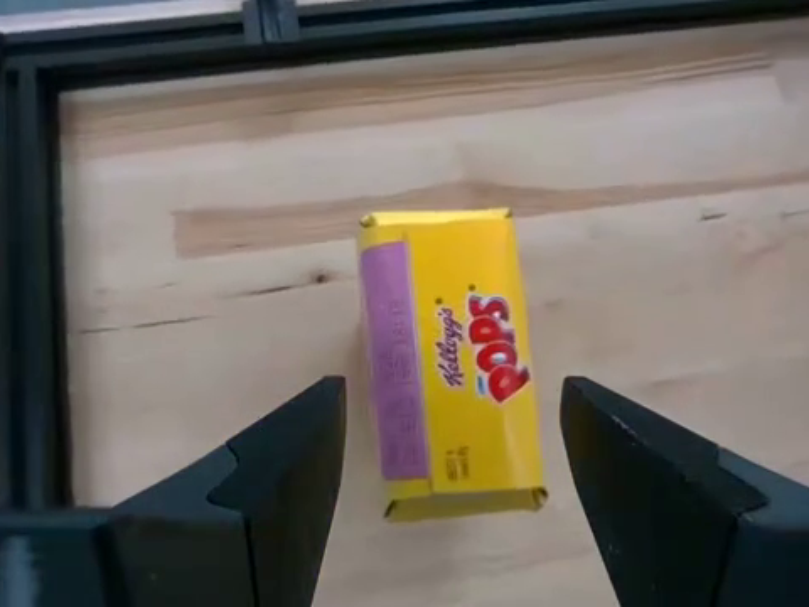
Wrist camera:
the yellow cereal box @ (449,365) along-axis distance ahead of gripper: 2cm
